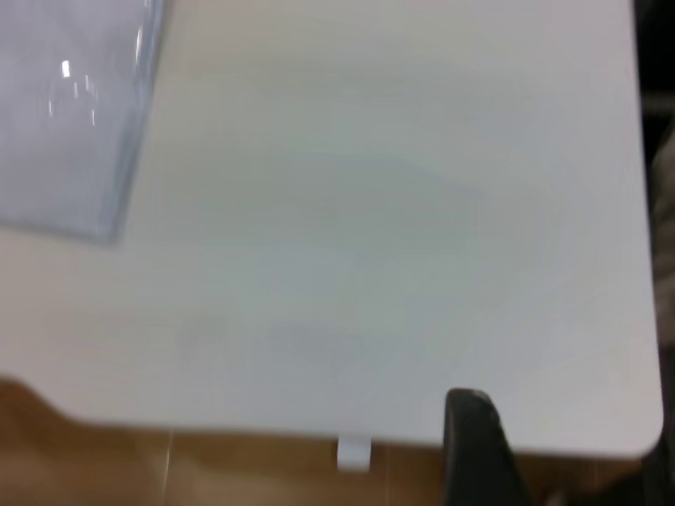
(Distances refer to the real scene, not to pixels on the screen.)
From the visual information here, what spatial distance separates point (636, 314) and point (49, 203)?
421 mm

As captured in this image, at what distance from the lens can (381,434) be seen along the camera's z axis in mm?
430

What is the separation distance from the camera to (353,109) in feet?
1.596

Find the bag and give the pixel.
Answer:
(75, 117)

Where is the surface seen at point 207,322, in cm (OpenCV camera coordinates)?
(-8.5, 4.3, 43.7)

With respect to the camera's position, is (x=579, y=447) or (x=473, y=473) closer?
(x=473, y=473)

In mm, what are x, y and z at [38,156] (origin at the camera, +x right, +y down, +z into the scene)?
(-204, -71, 451)

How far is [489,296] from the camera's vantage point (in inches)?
18.19

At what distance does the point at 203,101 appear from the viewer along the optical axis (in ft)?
1.559

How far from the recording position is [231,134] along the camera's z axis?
0.471 meters

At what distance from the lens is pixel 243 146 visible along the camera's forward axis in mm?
470

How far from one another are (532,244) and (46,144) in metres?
0.355

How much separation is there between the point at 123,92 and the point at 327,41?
157 mm

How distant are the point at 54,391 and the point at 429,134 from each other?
318 mm

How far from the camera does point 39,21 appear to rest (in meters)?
0.476

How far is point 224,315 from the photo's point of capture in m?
0.439
